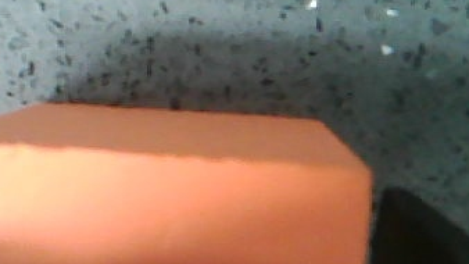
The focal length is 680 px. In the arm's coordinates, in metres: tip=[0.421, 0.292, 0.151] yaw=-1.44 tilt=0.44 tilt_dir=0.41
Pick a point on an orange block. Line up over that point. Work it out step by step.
Orange block: at (129, 259)
Where the gripper would land: (190, 248)
Gap right in the image: about -0.003 m
Gap up in the image: about 0.006 m
Image right, in the arm's axes = (cos(yaw), sin(yaw)) = (cos(-1.44), sin(-1.44)) = (0.130, -0.991)
Image up, in the arm's axes = (-sin(yaw), cos(yaw)) = (0.991, 0.130)
Move = gap right * image right + gap up * image up = -0.003 * (0.130, -0.991) + 0.006 * (0.991, 0.130) = (0.006, 0.004) m
Target = tip + move = (0.421, 0.292) + (0.006, 0.004) = (0.427, 0.296) m
Length of the move = sqrt(0.006^2 + 0.004^2) = 0.007 m
Lined up to begin with (within 0.02 m)? 0.007 < 0.02, so yes
